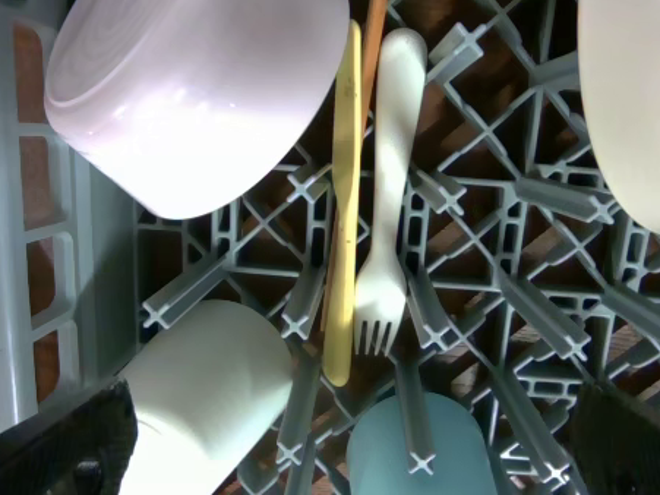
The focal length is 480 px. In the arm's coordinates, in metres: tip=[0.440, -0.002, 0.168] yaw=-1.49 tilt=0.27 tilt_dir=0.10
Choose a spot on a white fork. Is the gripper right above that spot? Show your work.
White fork: at (388, 217)
Where the gripper would land: (357, 257)
Error right in the image ≈ 0.015 m
Error up in the image ≈ 0.018 m
Image right, in the arm's axes = (cos(yaw), sin(yaw)) = (cos(-1.49), sin(-1.49)) = (0.081, -0.997)
Image up, in the arm's axes = (-sin(yaw), cos(yaw)) = (0.997, 0.081)
Move = error right × image right + error up × image up = 0.015 × (0.081, -0.997) + 0.018 × (0.997, 0.081) = (0.019, -0.013) m
New position = tip + move = (0.440, -0.002) + (0.019, -0.013) = (0.459, -0.015) m
Distance to move = √(0.019² + (-0.013)²) = 0.023 m
Lined up (within 0.02 m)? 0.023 ≥ 0.02, so no
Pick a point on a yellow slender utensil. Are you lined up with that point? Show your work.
Yellow slender utensil: at (346, 204)
Where the gripper would land: (357, 257)
Error right in the image ≈ -0.006 m
Error up in the image ≈ 0.026 m
Image right, in the arm's axes = (cos(yaw), sin(yaw)) = (cos(-1.49), sin(-1.49)) = (0.081, -0.997)
Image up, in the arm's axes = (-sin(yaw), cos(yaw)) = (0.997, 0.081)
Move = error right × image right + error up × image up = -0.006 × (0.081, -0.997) + 0.026 × (0.997, 0.081) = (0.025, 0.008) m
New position = tip + move = (0.440, -0.002) + (0.025, 0.008) = (0.465, 0.006) m
Distance to move = √(0.025² + 0.008²) = 0.026 m
Lined up (within 0.02 m)? 0.026 ≥ 0.02, so no
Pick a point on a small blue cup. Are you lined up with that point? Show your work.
Small blue cup: at (381, 454)
Where the gripper would land: (357, 257)
Error right in the image ≈ 0.013 m
Error up in the image ≈ -0.092 m
Image right, in the arm's axes = (cos(yaw), sin(yaw)) = (cos(-1.49), sin(-1.49)) = (0.081, -0.997)
Image up, in the arm's axes = (-sin(yaw), cos(yaw)) = (0.997, 0.081)
Move = error right × image right + error up × image up = 0.013 × (0.081, -0.997) + (-0.092) × (0.997, 0.081) = (-0.091, -0.020) m
New position = tip + move = (0.440, -0.002) + (-0.091, -0.020) = (0.349, -0.022) m
Distance to move = √((-0.091)² + (-0.020)²) = 0.093 m
Lined up (within 0.02 m)? 0.093 ≥ 0.02, so no
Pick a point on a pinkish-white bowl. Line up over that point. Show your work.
Pinkish-white bowl: at (199, 91)
Where the gripper would land: (357, 257)
Error right in the image ≈ -0.046 m
Error up in the image ≈ 0.066 m
Image right, in the arm's axes = (cos(yaw), sin(yaw)) = (cos(-1.49), sin(-1.49)) = (0.081, -0.997)
Image up, in the arm's axes = (-sin(yaw), cos(yaw)) = (0.997, 0.081)
Move = error right × image right + error up × image up = -0.046 × (0.081, -0.997) + 0.066 × (0.997, 0.081) = (0.062, 0.051) m
New position = tip + move = (0.440, -0.002) + (0.062, 0.051) = (0.502, 0.049) m
Distance to move = √(0.062² + 0.051²) = 0.080 m
Already lined up (within 0.02 m)? 0.080 ≥ 0.02, so no
